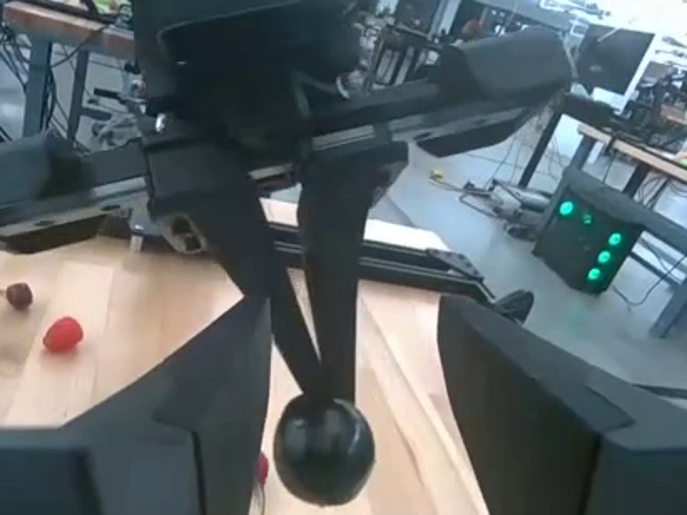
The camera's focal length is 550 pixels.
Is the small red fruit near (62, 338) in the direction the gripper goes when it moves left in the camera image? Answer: yes
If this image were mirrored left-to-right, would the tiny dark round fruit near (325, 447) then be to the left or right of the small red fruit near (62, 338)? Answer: left
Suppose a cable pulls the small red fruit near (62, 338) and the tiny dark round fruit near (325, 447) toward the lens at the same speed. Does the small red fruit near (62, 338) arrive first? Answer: no
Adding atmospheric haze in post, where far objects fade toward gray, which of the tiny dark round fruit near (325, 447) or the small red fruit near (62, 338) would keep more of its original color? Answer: the tiny dark round fruit
